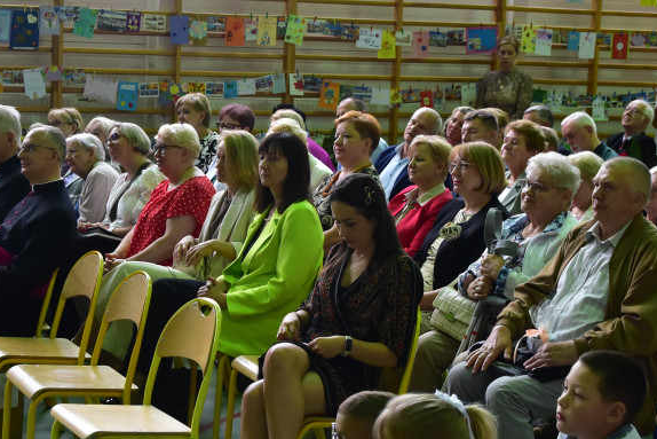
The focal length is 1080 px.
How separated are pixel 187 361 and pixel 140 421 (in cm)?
86

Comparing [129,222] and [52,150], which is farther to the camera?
[129,222]

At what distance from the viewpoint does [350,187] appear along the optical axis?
3435 millimetres

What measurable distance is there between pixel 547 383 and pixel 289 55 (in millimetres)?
6015

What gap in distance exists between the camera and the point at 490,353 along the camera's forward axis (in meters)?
3.72

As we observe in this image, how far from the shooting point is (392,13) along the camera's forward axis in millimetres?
9723

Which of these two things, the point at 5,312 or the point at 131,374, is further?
the point at 5,312

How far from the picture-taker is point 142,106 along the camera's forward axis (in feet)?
29.0

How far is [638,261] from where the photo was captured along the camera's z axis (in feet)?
11.6

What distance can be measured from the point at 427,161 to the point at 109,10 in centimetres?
474

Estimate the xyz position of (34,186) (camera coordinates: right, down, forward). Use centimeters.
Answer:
(-125, -14, 454)

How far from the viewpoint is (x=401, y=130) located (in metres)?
9.79

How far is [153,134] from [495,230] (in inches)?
201

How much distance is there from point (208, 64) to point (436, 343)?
5.43 meters

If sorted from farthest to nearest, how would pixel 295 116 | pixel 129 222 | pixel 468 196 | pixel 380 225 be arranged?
pixel 295 116 → pixel 129 222 → pixel 468 196 → pixel 380 225

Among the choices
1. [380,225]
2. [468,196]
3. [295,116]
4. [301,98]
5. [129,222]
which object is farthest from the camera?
[301,98]

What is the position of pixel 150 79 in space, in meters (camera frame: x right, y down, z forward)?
(-1.48, -1.16, 8.91)

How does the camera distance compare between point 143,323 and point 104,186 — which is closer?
point 143,323

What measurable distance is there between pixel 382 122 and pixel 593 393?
7266 mm

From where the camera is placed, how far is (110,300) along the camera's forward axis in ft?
13.0

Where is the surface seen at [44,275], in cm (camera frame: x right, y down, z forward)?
(-116, 23, 435)

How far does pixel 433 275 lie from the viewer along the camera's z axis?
438cm

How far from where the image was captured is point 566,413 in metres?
2.63
